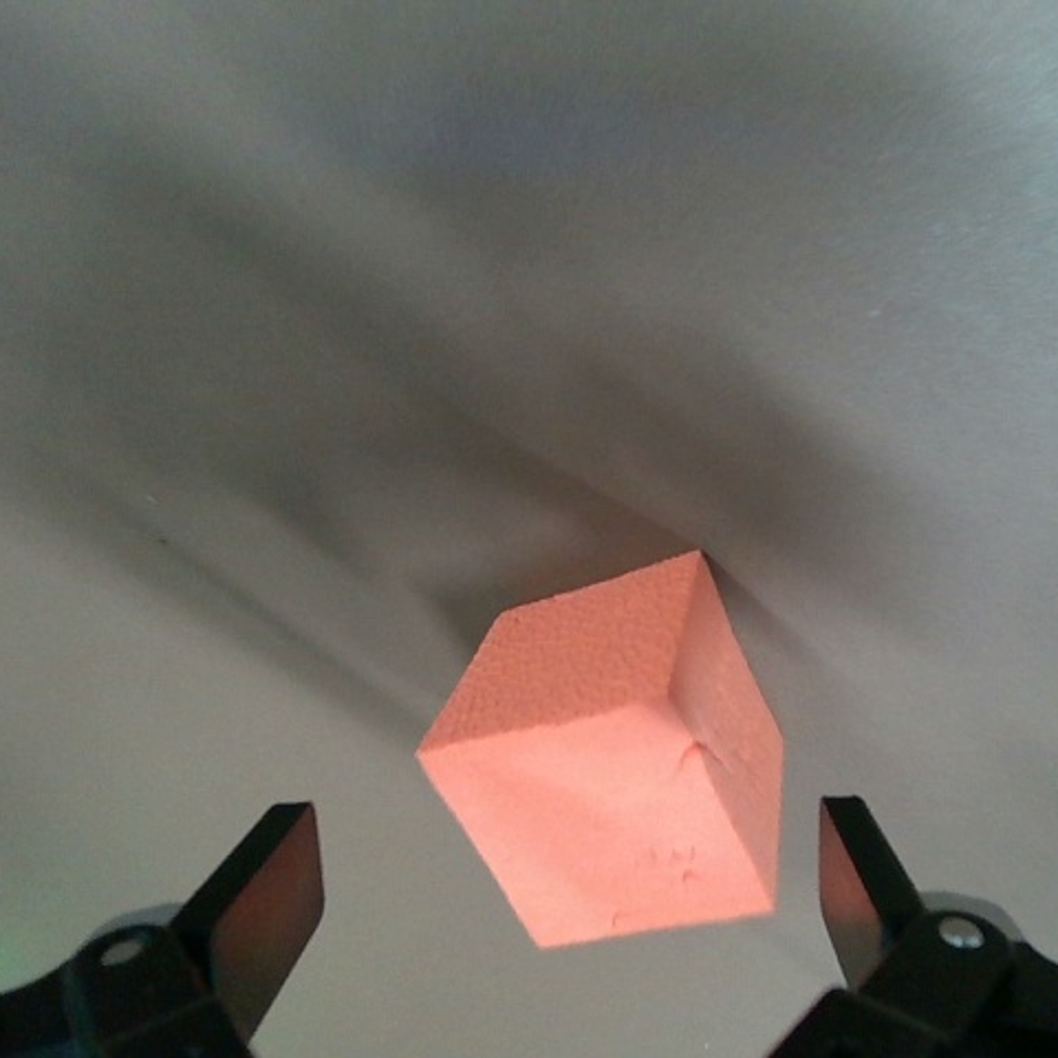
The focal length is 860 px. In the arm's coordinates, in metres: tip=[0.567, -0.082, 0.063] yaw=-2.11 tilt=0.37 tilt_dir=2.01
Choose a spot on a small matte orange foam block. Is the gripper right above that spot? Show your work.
Small matte orange foam block: at (602, 750)
Going straight down, the gripper lands at: (588, 799)
Gap right in the picture ~ 0.004 m
Gap up in the picture ~ 0.013 m
Picture right, in the arm's axes = (cos(yaw), sin(yaw)) = (cos(-2.11), sin(-2.11)) = (-0.513, -0.858)
Picture up, in the arm's axes = (-sin(yaw), cos(yaw)) = (0.858, -0.513)
Move = gap right * picture right + gap up * picture up = 0.004 * (-0.513, -0.858) + 0.013 * (0.858, -0.513) = (0.009, -0.010) m
New position = tip + move = (0.567, -0.082) + (0.009, -0.010) = (0.576, -0.092) m
Distance to move = sqrt(0.009**2 + (-0.010)**2) = 0.013 m
Lined up (within 0.02 m)? 0.013 < 0.02, so yes
